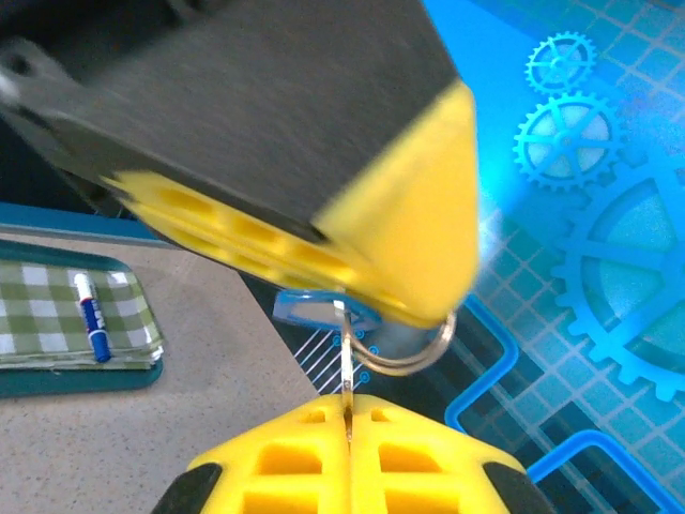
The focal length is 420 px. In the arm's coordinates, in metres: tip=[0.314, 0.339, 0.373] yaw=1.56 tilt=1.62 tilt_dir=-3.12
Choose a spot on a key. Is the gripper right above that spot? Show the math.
Key: pixel (321, 311)
Where the gripper would land: (350, 417)
Gap right in the image ≈ -0.019 m
Gap up in the image ≈ 0.007 m
Image right, in the arm's axes = (cos(yaw), sin(yaw)) = (cos(1.56), sin(1.56)) = (0.011, 1.000)
Image up, in the arm's axes = (-sin(yaw), cos(yaw)) = (-1.000, 0.011)
Move = gap right × image right + gap up × image up = -0.019 × (0.011, 1.000) + 0.007 × (-1.000, 0.011) = (-0.007, -0.019) m
New position = tip + move = (0.314, 0.339) + (-0.007, -0.019) = (0.307, 0.320) m
Length of the move = √((-0.007)² + (-0.019)²) = 0.02025 m
Lined up (within 0.02 m)? 0.02025 ≥ 0.02, so no
